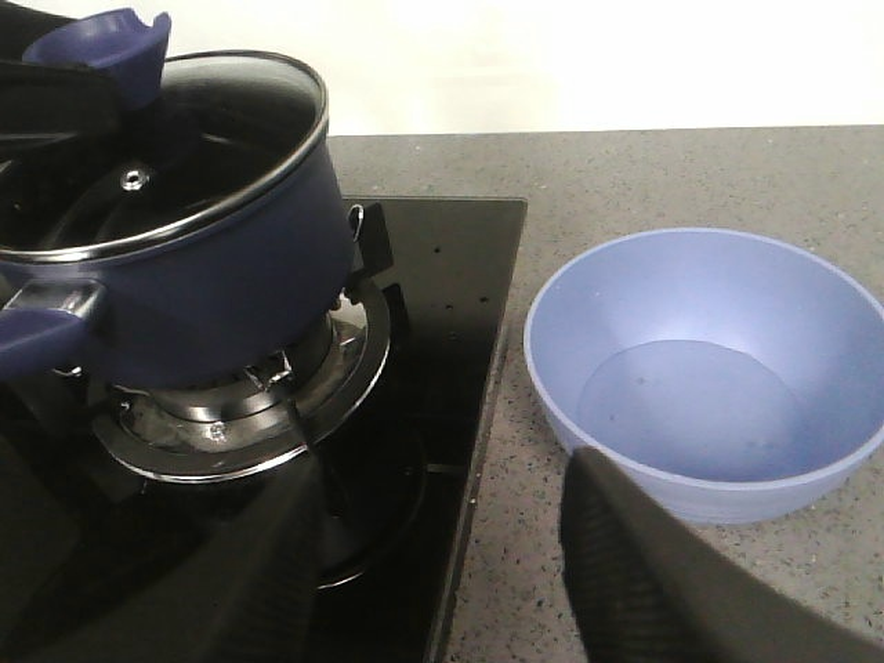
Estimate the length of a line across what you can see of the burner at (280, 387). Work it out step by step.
Real span: about 15.7 cm
Opposite edges: (112, 454), (388, 345)
Apparent span = sqrt((388 - 112)^2 + (454 - 345)^2) = 297 px
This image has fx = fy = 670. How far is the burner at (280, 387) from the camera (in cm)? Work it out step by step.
Depth = focal length * real span / apparent span = 670 * 15.7 / 297 = 35.4 cm
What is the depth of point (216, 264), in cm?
27.5
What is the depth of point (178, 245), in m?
0.26
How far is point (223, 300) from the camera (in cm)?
28.7
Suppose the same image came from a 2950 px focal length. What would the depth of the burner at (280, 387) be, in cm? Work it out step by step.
Depth = focal length * real span / apparent span = 2950 * 15.7 / 297 = 155.9 cm
